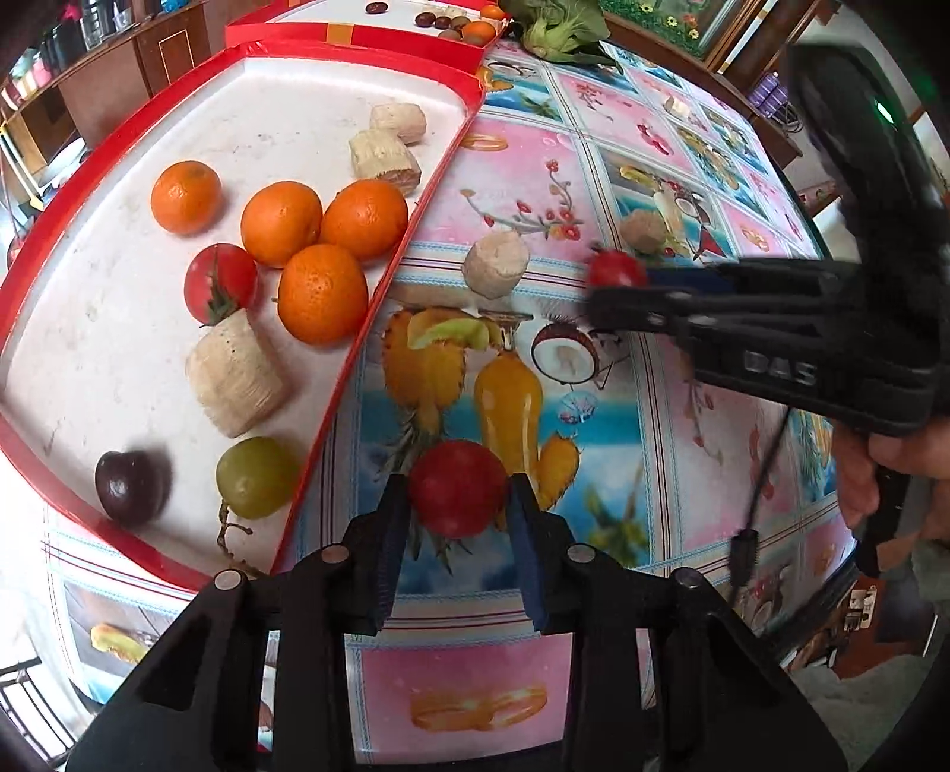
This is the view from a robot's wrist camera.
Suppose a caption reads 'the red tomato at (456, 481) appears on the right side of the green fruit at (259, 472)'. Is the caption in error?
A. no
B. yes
A
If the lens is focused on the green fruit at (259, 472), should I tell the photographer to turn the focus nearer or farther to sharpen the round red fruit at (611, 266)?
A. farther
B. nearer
A
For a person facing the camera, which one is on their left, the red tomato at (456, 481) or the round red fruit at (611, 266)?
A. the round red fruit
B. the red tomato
A
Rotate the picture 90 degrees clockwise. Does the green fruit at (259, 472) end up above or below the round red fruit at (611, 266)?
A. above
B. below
A
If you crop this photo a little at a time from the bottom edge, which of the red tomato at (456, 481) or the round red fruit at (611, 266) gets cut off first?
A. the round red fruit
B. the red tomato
B
